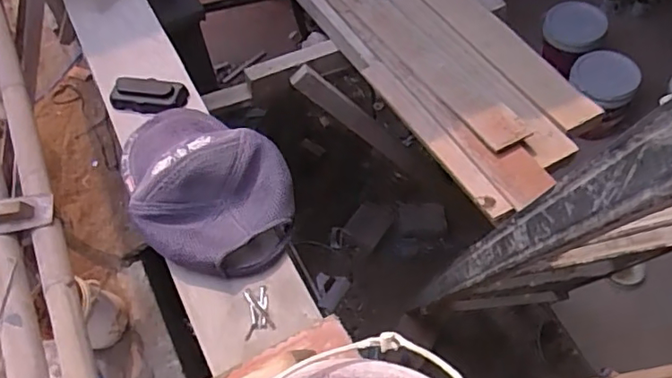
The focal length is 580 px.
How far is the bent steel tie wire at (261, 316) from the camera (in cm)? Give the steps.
Edges: (266, 285), (245, 340)
True size ≈ 6.5 cm
Size in pixels = √((266 − 245)² + (340 − 285)²) = 59 px
Distance from the camera = focal length × true size ÷ size in pixels = 580 × 6.5 ÷ 59 = 63.9 cm
